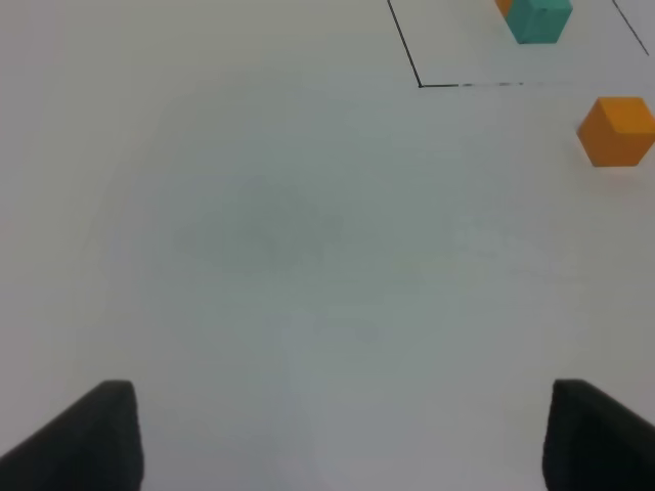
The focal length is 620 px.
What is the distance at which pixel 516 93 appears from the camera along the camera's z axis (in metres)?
0.537

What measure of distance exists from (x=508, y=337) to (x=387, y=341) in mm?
80

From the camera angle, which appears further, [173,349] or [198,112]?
[198,112]

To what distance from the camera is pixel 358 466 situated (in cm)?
34.6

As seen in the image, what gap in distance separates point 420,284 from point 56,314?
22.8 centimetres

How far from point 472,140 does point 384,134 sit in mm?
72

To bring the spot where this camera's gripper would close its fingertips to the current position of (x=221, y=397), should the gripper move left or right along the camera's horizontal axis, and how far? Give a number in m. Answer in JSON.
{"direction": "left", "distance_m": 0.068}

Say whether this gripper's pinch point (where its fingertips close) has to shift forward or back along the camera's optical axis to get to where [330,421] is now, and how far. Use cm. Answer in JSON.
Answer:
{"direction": "forward", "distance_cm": 23.4}

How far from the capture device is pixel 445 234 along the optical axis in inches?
17.48

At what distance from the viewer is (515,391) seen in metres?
0.384

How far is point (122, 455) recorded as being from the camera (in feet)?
0.364

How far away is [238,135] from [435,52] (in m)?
0.203

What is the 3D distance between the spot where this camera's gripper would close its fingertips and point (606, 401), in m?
0.047

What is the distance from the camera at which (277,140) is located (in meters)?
0.473

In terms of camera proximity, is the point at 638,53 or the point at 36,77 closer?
the point at 36,77

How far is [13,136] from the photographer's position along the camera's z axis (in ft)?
1.455

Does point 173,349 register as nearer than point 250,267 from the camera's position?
Yes

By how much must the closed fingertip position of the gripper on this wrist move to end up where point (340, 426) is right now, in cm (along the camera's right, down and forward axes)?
(0.1, 7.1, 23.4)

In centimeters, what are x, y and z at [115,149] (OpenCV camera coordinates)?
(-15.7, -7.1, 44.8)

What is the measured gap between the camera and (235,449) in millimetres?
343

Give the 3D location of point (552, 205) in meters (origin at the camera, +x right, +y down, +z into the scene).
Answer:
(0.165, -0.034, 0.472)

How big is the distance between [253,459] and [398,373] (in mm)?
100

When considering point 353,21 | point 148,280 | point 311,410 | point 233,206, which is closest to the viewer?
point 311,410

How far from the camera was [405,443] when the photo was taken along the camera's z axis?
357 millimetres

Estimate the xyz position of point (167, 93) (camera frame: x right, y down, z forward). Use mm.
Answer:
(-129, -121, 485)

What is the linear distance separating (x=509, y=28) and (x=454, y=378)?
0.364m

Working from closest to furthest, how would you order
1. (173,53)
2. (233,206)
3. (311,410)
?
(311,410) → (233,206) → (173,53)
